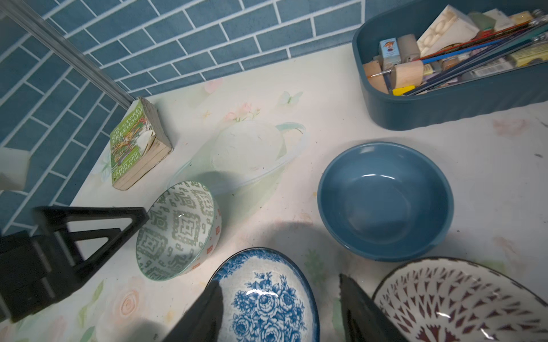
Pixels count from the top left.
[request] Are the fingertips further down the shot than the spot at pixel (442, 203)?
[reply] Yes.
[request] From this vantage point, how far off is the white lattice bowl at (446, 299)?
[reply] It's about 15.5cm away.
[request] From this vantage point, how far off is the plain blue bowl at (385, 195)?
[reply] It's about 22.3cm away.
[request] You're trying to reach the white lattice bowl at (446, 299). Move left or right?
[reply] Right, judging by the image.
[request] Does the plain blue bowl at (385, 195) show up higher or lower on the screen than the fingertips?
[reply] In the picture, the plain blue bowl at (385, 195) appears higher than the fingertips.
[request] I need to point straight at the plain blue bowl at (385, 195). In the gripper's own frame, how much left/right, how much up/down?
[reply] Shift 12.6cm right and 3.1cm down.
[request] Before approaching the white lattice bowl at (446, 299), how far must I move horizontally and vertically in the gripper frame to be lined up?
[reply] It's 13.8cm right and 6.5cm down.
